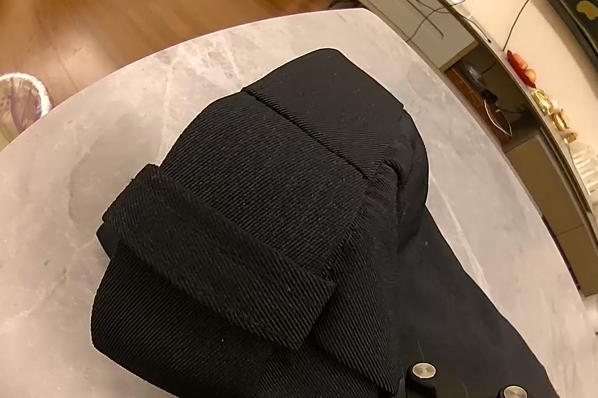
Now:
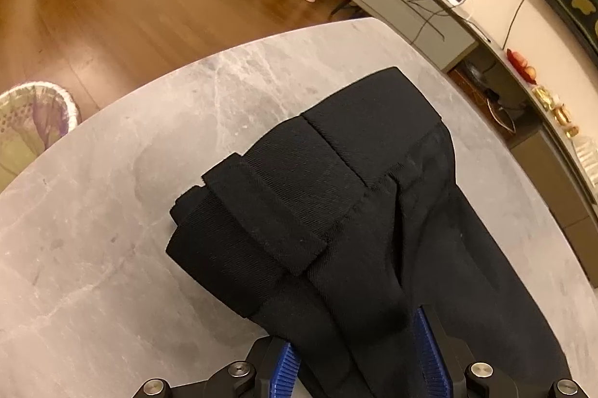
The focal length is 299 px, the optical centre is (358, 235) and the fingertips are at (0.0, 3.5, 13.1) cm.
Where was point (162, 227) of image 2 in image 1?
[92, 251]
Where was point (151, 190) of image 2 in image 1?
[84, 205]
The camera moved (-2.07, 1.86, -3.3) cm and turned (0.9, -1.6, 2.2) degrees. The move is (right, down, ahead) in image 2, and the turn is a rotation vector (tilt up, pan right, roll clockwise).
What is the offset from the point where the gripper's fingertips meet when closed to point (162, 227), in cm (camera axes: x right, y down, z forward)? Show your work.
Match in image 1: (92, 251)
Lens distortion: too large to triangulate
Depth ≈ 14.5 cm
Right of the camera ≈ -11.3 cm
Down from the camera ≈ -0.5 cm
From the fingertips = (right, down, depth) - fingertips = (-11.3, -0.5, 14.5) - (0.0, 3.5, 13.1) = (-11.3, -4.0, 1.4) cm
Between the fingers? no
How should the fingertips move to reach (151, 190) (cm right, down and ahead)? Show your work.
Match in image 1: (84, 205)
Lens distortion: too large to triangulate
Depth ≈ 14.7 cm
Right of the camera ≈ -12.5 cm
Down from the camera ≈ -2.7 cm
From the fingertips = (right, down, depth) - fingertips = (-12.5, -2.7, 14.7) - (0.0, 3.5, 13.1) = (-12.5, -6.2, 1.6) cm
Between the fingers? no
